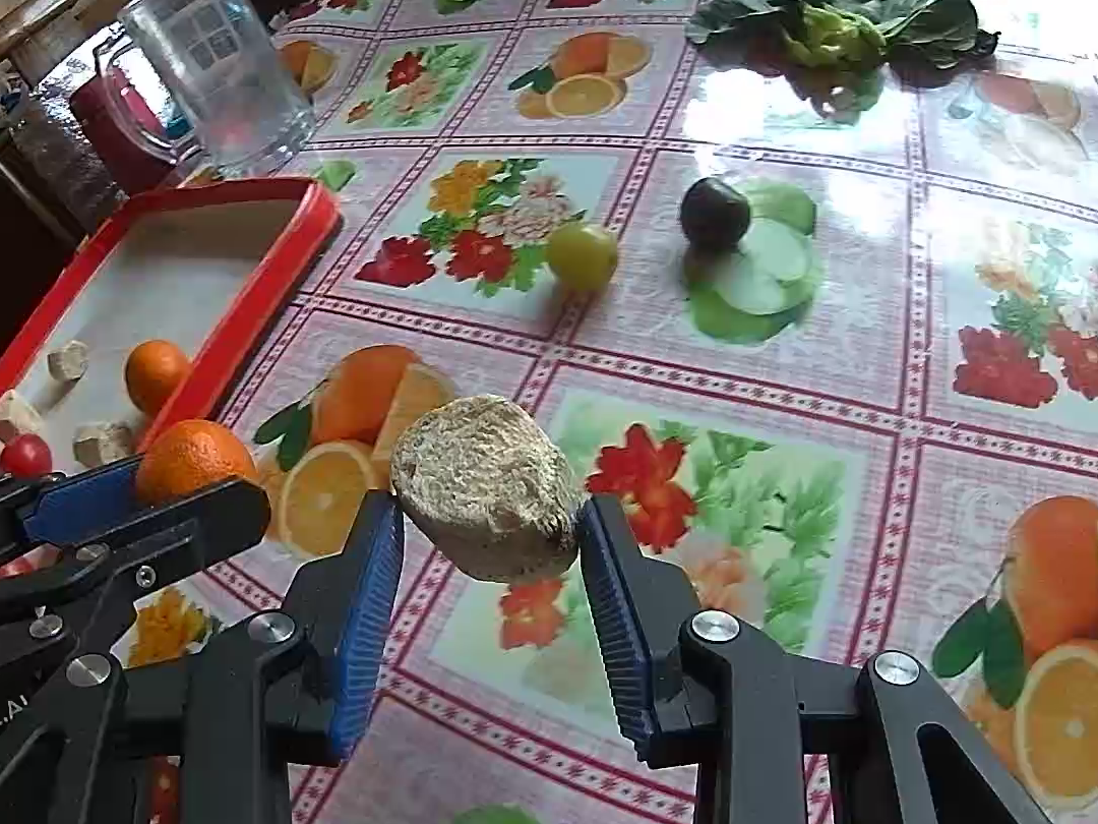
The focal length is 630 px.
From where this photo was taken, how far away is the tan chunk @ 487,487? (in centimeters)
about 11.1 cm
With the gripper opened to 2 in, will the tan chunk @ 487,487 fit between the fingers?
yes
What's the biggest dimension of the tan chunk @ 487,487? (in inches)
about 1.6 in
